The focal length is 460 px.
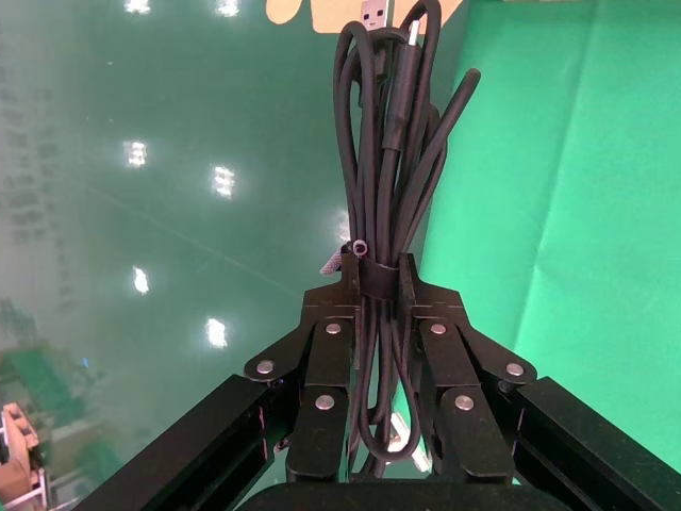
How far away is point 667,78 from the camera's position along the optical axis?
0.255 meters

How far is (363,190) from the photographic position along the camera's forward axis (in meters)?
0.158

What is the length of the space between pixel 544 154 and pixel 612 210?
0.056 meters

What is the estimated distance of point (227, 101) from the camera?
492 mm

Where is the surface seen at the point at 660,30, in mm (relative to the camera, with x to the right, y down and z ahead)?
(179, -126, 253)

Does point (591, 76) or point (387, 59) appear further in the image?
point (591, 76)

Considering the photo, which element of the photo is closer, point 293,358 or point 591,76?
point 293,358

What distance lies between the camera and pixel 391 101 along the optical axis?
5.81 inches

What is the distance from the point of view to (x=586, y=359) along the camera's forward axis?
0.316m

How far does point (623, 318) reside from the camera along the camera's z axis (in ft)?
0.972

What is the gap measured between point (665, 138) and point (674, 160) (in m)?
0.013

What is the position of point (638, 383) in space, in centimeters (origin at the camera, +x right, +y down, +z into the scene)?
(19.8, 8.5, 29.7)

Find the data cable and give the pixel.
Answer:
(389,160)

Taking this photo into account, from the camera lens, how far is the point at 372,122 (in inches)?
5.98

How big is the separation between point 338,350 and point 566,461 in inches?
2.11

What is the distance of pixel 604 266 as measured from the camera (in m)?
0.297

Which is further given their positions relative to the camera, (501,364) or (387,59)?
(387,59)

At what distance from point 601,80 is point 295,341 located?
0.265m
